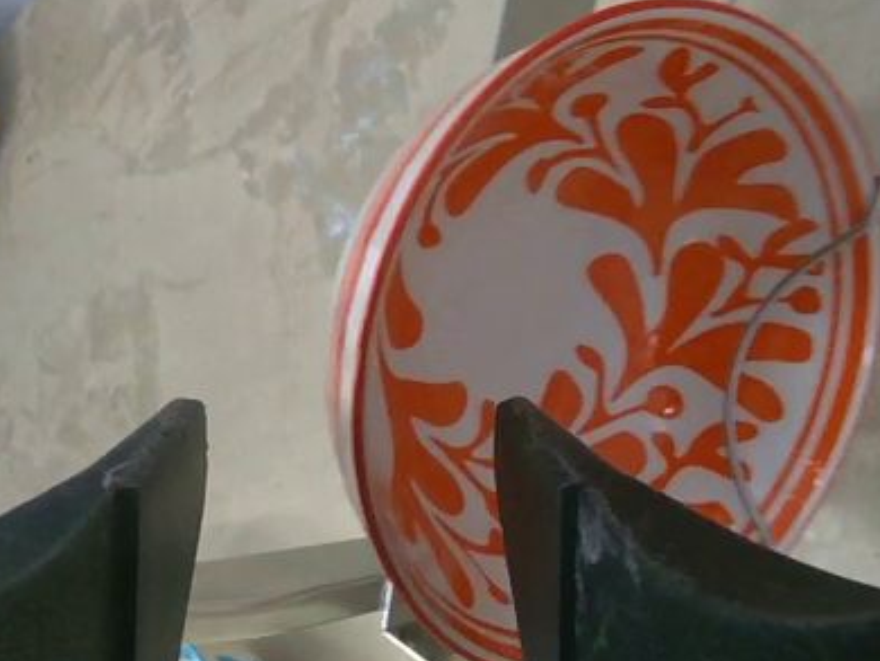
Measure how far the bowl at (x=574, y=249) is from the gripper's fingertips.
[a] 70 millimetres [b] 135 millimetres
Answer: [a] 70 millimetres
